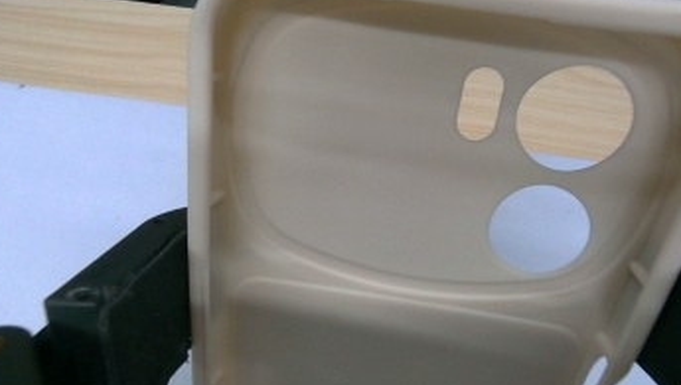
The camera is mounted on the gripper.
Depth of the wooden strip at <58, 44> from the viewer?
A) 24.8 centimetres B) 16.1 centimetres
A
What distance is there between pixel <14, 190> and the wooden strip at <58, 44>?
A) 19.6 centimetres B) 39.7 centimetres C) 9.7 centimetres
C
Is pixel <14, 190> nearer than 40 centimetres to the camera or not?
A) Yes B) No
A
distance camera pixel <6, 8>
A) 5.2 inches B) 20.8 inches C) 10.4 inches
C
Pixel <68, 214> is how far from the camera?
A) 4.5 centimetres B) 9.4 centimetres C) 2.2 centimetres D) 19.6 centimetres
D
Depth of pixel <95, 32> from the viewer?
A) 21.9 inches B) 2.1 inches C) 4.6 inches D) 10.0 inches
D
